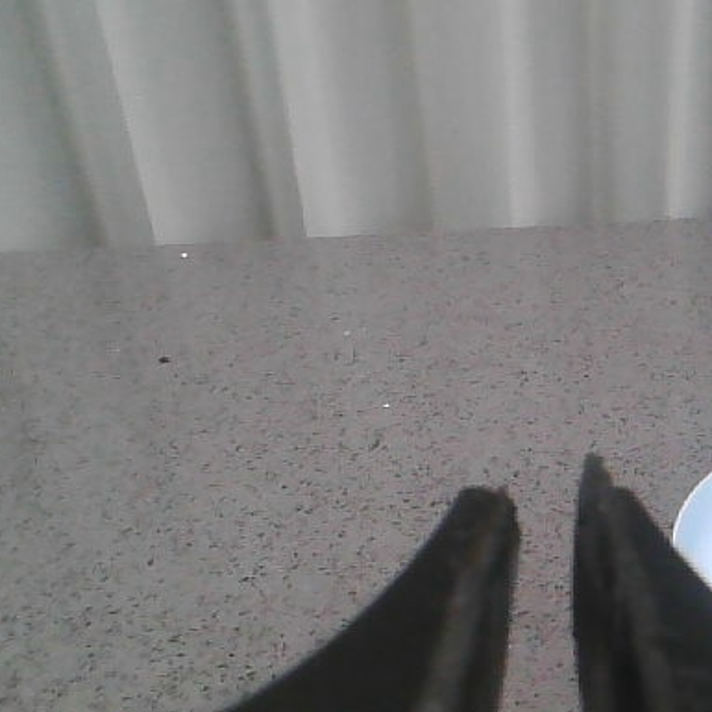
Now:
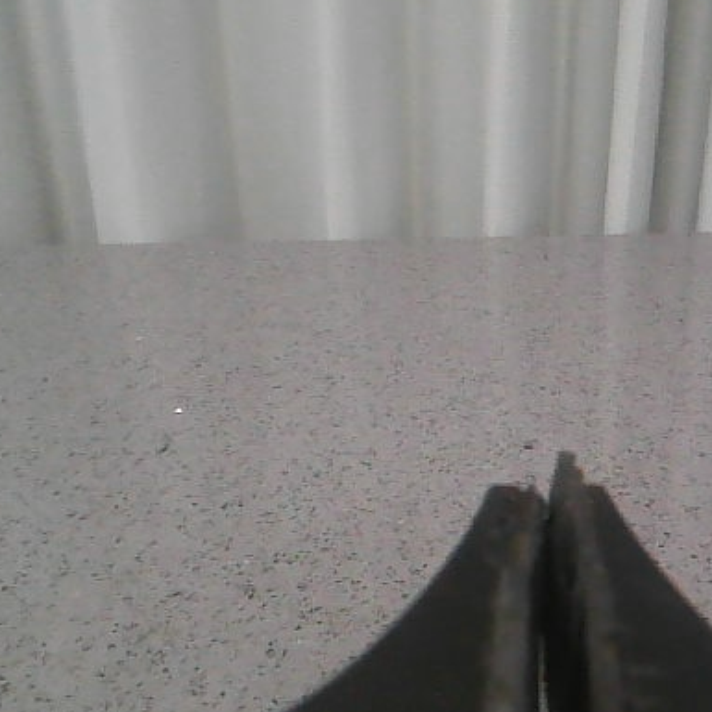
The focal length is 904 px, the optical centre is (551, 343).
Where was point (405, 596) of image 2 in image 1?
hidden
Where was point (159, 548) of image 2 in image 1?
[380, 544]
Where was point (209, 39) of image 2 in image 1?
[403, 39]
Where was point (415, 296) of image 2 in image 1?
[601, 286]
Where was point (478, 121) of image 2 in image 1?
[661, 102]
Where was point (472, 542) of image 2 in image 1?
on the gripper
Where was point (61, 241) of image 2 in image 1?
[275, 237]
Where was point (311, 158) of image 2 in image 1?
[498, 149]
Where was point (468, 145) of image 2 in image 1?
[651, 127]
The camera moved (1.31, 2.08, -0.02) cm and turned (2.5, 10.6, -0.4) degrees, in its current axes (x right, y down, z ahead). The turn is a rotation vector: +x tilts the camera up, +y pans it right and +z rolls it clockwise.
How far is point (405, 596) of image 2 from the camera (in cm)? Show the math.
Match in image 1: hidden, so can't triangulate
Depth ≈ 36.8 cm
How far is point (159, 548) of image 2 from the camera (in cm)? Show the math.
Match in image 1: (380, 544)
Lens distortion: small
Corrected for the turn = (380, 544) rotated by (-2.5, -10.6, 0.4) degrees = (194, 596)
Shift in y = 596 − 548 = 48 px
Pixels from centre = 596 − 343 = 253 px
Depth = (focal length × move down − pixels from centre × move ahead) / shift = (904 × 2.08 − 253 × (-0.02)) / 48 = (1880.32 − (-5.06)) / 48 = 1885.38 / 48 = 39.3 cm
